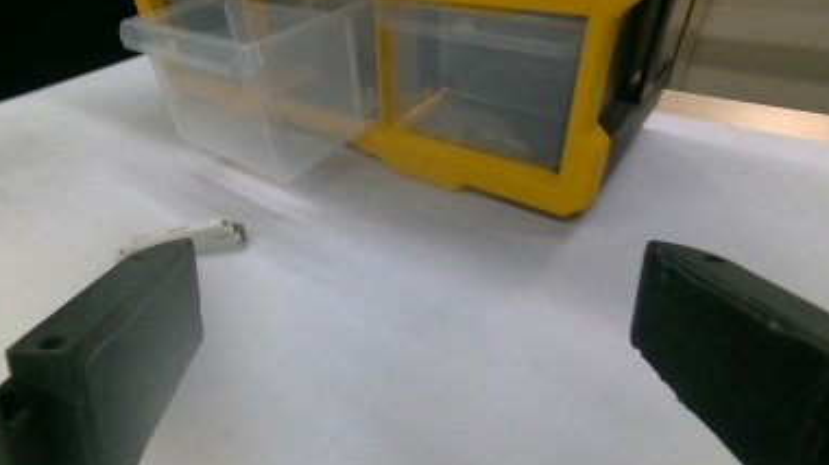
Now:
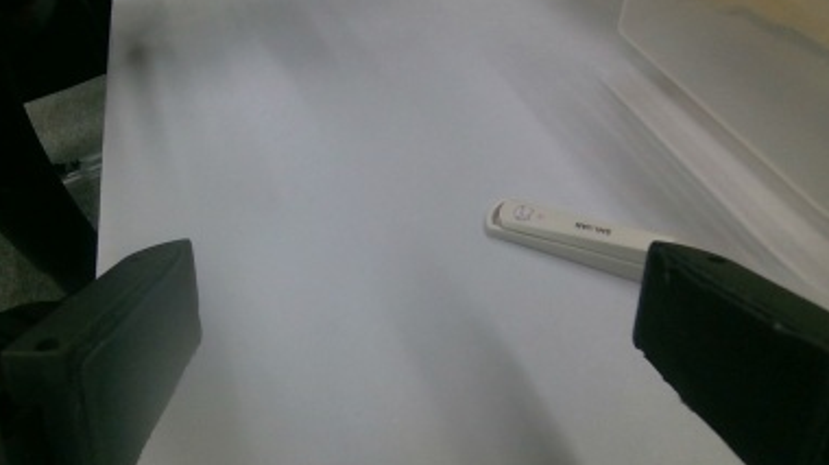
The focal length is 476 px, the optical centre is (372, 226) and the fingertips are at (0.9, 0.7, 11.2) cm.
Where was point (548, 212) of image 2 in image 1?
[151, 233]
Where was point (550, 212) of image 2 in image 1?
[152, 232]
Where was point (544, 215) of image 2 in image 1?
[148, 235]
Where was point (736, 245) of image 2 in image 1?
[265, 217]
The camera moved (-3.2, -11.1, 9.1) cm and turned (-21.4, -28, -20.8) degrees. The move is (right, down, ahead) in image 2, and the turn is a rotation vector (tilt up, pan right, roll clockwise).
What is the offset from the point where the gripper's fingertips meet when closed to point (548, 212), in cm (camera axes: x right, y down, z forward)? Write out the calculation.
Match in image 1: (151, 233)
Lens distortion: small
Corrected for the turn = (151, 233) rotated by (21.4, 28, 20.8) degrees = (433, 17)
Shift in y = 17 - 212 = -195 px
Pixels from centre = 17 - 226 = -209 px
Depth = (focal length * move down - pixels from centre * move ahead) / shift = (476 * (-11.1) - (-209) * 9.1) / (-195) = (-5283.6 - (-1901.9)) / (-195) = -3381.7 / (-195) = 17.3 cm
Right of the camera = (x - centre x) * depth / focal length = (548 - 372) * 17.3 / 476 = 6.4 cm
Down from the camera = (y - centre y) * depth / focal length = (212 - 226) * 17.3 / 476 = -0.5 cm
From the fingertips = (right, down, depth) - fingertips = (6.4, -0.5, 17.3) - (0.9, 0.7, 11.2) = (5.5, -1.2, 6.1) cm
Would closing now pinch that exact spot? no
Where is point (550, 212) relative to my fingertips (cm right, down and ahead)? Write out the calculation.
Match in image 1: (152, 232)
Lens distortion: small
Corrected for the turn = (152, 232) rotated by (21.4, 28, 20.8) degrees = (434, 16)
Shift in y = 16 - 212 = -196 px
Pixels from centre = 16 - 226 = -210 px
Depth = (focal length * move down - pixels from centre * move ahead) / shift = (476 * (-11.1) - (-210) * 9.1) / (-196) = (-5283.6 - (-1911)) / (-196) = -3372.6 / (-196) = 17.2 cm
Right of the camera = (x - centre x) * depth / focal length = (550 - 372) * 17.2 / 476 = 6.4 cm
Down from the camera = (y - centre y) * depth / focal length = (212 - 226) * 17.2 / 476 = -0.5 cm
From the fingertips = (right, down, depth) - fingertips = (6.4, -0.5, 17.2) - (0.9, 0.7, 11.2) = (5.5, -1.2, 6.0) cm
Would closing now pinch that exact spot? no
